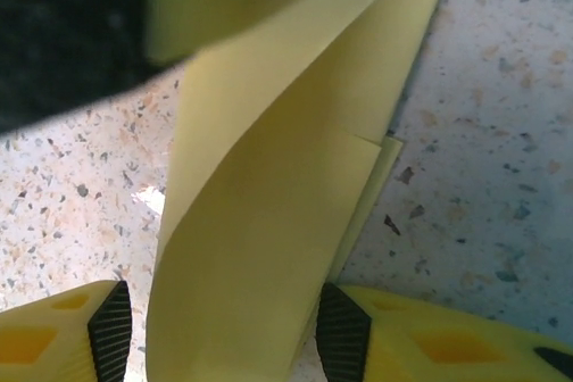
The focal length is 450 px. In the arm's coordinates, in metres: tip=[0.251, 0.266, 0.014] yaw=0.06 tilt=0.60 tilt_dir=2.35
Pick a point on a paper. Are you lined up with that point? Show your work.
Paper: at (276, 191)
Going straight down, the gripper lands at: (237, 295)
Error right in the image ≈ 0.009 m
Error up in the image ≈ 0.023 m
Image right, in the arm's axes = (cos(yaw), sin(yaw)) = (cos(0.06), sin(0.06)) = (0.998, 0.060)
Image up, in the arm's axes = (-sin(yaw), cos(yaw)) = (-0.060, 0.998)
Move = error right × image right + error up × image up = 0.009 × (0.998, 0.060) + 0.023 × (-0.060, 0.998) = (0.008, 0.023) m
Target = tip + move = (0.251, 0.266) + (0.008, 0.023) = (0.259, 0.289) m
Length of the move = √(0.008² + 0.023²) = 0.024 m
Lined up (within 0.02 m)? 0.024 ≥ 0.02, so no
